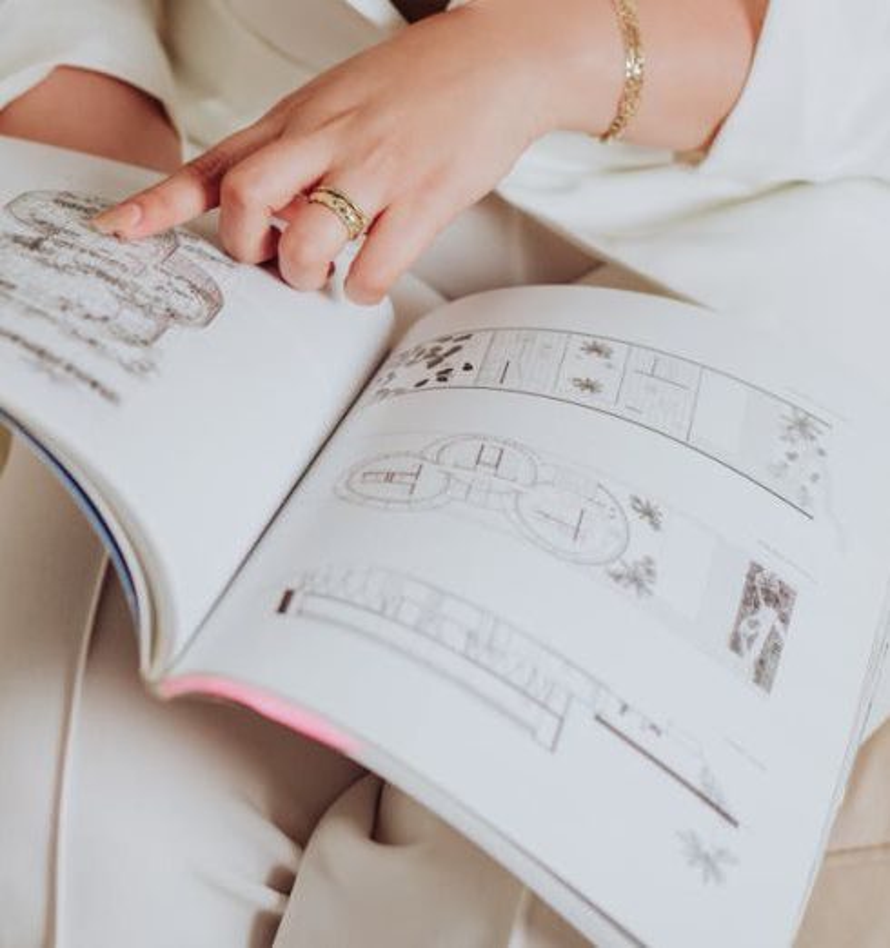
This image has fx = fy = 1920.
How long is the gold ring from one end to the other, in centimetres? 2.0 cm
